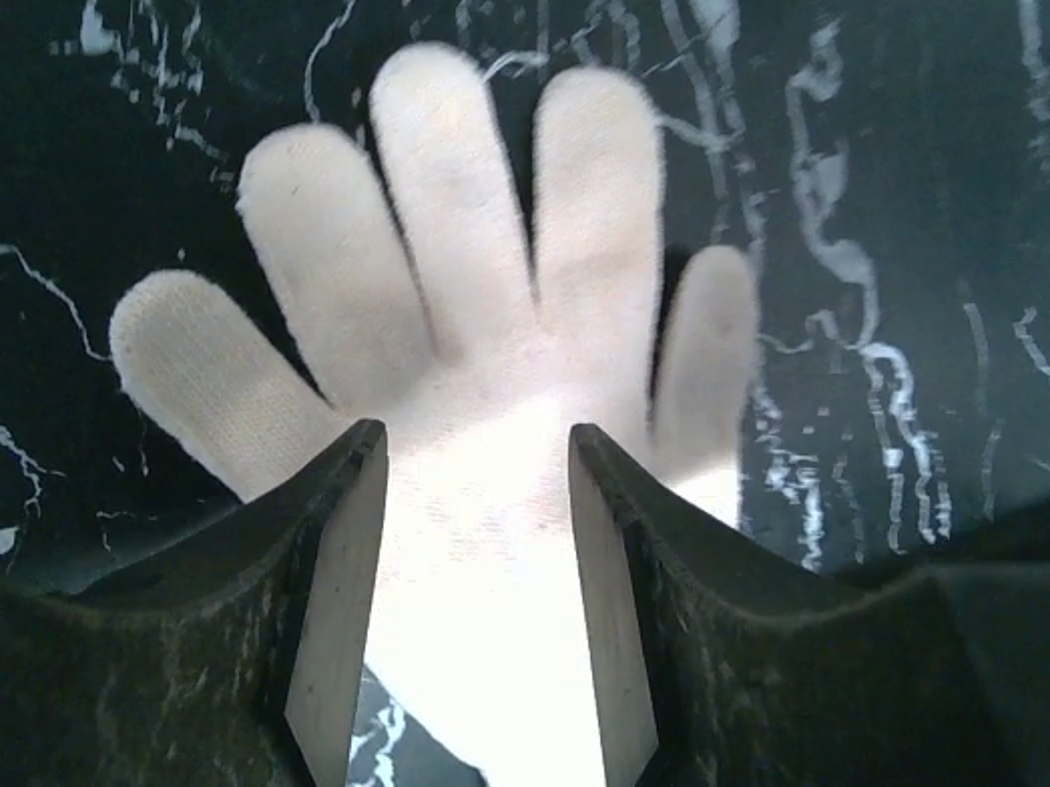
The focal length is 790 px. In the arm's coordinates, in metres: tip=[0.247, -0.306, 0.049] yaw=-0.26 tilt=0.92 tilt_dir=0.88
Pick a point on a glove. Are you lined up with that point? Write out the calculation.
Glove: pixel (440, 334)
Spot straight below the gripper: (407, 416)
Gap right in the picture: about 0.008 m
Gap up in the picture: about 0.019 m
Picture right, in the arm's axes = (cos(yaw), sin(yaw)) = (cos(-0.26), sin(-0.26)) = (0.966, -0.257)
Picture up, in the arm's axes = (-sin(yaw), cos(yaw)) = (0.257, 0.966)
Move = gap right * picture right + gap up * picture up = 0.008 * (0.966, -0.257) + 0.019 * (0.257, 0.966) = (0.013, 0.016) m
Target = tip + move = (0.247, -0.306) + (0.013, 0.016) = (0.260, -0.290) m
Length of the move = sqrt(0.013^2 + 0.016^2) = 0.021 m
Lined up (within 0.02 m)? 0.021 >= 0.02, so no
